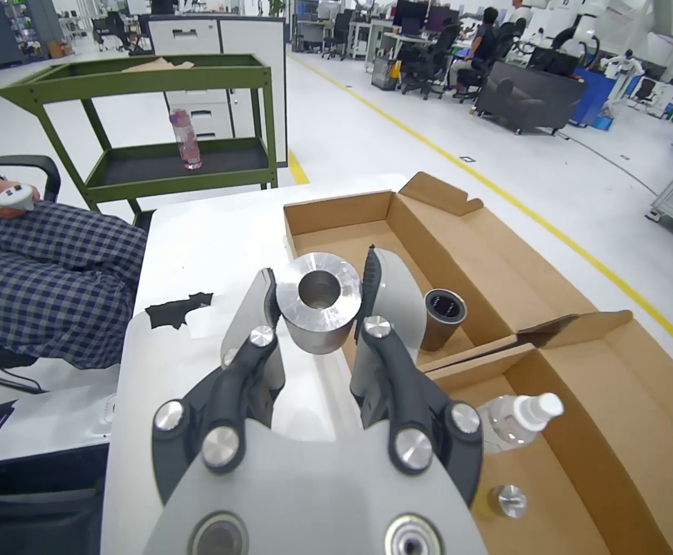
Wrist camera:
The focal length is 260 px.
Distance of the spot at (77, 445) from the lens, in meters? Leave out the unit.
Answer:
0.430
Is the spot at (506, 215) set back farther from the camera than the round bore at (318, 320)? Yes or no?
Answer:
Yes
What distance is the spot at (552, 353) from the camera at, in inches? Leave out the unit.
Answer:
11.4
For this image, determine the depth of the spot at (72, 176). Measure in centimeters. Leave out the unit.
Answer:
71.1
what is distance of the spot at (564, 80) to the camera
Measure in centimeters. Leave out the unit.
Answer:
260.6
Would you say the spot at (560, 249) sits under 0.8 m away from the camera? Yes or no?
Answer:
No
